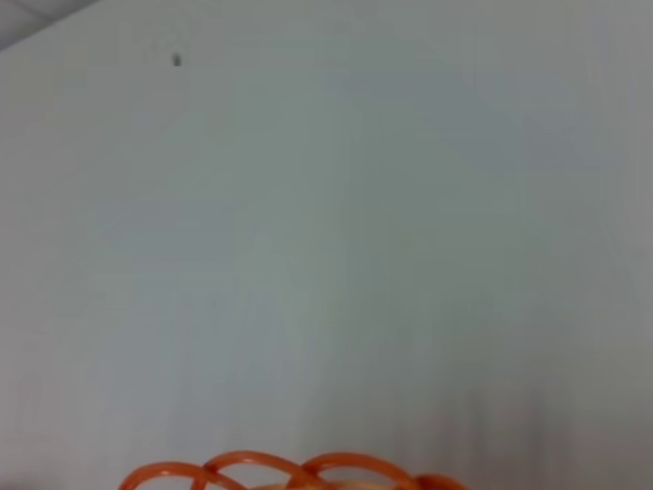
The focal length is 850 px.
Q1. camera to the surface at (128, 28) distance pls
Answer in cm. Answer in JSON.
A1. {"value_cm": 43.1}

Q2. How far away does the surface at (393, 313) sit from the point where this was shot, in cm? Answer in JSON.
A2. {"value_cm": 28.3}

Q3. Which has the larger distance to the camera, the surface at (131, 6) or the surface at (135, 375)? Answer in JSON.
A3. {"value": "surface at (131, 6)"}

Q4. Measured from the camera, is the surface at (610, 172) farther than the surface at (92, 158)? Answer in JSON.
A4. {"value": false}

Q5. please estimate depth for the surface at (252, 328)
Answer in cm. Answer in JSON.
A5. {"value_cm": 32.2}

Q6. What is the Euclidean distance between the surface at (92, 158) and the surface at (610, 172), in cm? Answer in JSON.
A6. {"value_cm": 26.3}

